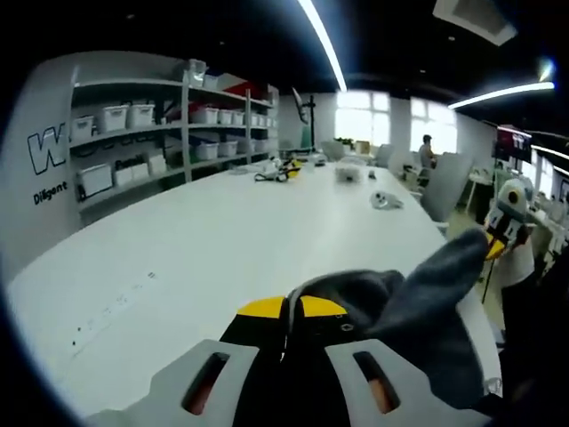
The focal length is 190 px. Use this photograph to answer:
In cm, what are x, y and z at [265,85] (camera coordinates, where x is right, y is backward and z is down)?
(-57.2, -402.9, -325.1)

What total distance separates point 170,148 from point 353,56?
12.349 ft

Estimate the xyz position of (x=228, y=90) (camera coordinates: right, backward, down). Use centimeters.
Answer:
(-124.4, -324.7, -259.1)

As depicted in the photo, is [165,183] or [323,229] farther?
[165,183]

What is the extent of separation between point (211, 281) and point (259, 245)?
0.139 meters

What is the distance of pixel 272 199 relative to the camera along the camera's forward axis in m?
0.678

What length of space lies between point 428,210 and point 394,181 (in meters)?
0.277

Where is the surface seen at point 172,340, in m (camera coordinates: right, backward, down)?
(-0.145, -0.163, 0.160)

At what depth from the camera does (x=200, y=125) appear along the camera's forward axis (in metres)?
2.129

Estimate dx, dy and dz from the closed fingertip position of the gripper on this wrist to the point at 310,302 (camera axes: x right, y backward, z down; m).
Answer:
(0.016, 0.027, 0.000)

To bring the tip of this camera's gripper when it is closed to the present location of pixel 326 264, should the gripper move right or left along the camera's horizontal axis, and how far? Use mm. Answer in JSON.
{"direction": "right", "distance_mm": 73}

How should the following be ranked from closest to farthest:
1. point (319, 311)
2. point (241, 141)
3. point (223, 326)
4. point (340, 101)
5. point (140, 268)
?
point (319, 311), point (223, 326), point (140, 268), point (241, 141), point (340, 101)

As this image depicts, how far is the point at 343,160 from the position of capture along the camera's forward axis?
35.25 inches

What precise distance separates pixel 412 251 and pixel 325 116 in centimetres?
572.6

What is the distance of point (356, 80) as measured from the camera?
4231 millimetres

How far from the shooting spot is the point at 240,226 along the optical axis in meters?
0.473

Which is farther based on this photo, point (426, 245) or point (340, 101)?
point (340, 101)

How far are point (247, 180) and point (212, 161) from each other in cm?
185.7

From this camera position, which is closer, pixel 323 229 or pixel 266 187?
pixel 323 229

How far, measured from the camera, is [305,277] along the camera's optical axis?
0.969 ft

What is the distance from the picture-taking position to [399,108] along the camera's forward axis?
420.0cm

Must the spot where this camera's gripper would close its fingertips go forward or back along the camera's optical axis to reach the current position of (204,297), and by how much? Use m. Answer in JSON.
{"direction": "forward", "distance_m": 0.120}

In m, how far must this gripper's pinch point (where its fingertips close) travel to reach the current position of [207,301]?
0.180

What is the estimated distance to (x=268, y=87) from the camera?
399.4 centimetres

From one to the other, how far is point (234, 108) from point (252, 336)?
13.479ft

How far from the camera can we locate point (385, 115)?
4.450m

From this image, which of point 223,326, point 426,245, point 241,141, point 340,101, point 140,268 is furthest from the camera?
point 340,101
